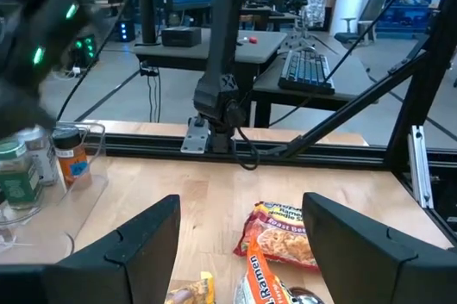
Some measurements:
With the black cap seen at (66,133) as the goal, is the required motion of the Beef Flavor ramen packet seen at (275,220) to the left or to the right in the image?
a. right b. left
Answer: b
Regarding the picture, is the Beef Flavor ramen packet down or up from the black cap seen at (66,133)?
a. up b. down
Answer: b
